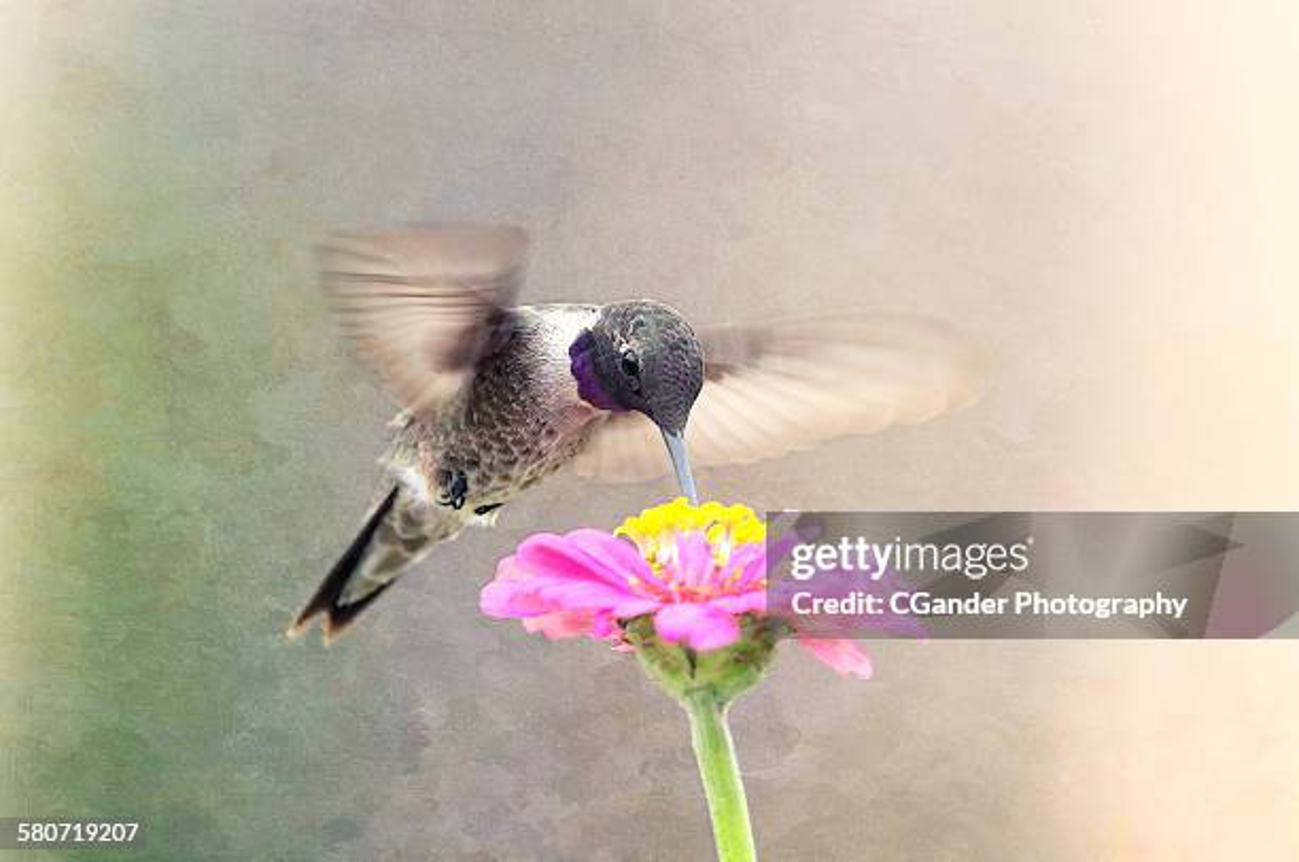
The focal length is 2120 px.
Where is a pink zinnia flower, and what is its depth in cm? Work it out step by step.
Position in the image: (652, 580)
Endpoints: (499, 572), (856, 644)
Size in the image = √((856 − 499)² + (644 − 572)²) = 364 px
Physical size ≈ 4.1 cm
Distance = focal length × physical size ÷ size in the image = 2120 × 4.1 ÷ 364 = 23.9 cm
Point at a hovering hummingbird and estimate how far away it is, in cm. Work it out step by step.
Position in the image: (582, 391)
Endpoints: (397, 398), (977, 366)
Size in the image = √((977 − 397)² + (398 − 366)²) = 581 px
Physical size ≈ 9.0 cm
Distance = focal length × physical size ÷ size in the image = 2120 × 9.0 ÷ 581 = 32.8 cm
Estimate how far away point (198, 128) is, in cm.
48.4
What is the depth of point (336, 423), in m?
0.479
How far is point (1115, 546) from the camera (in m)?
0.487
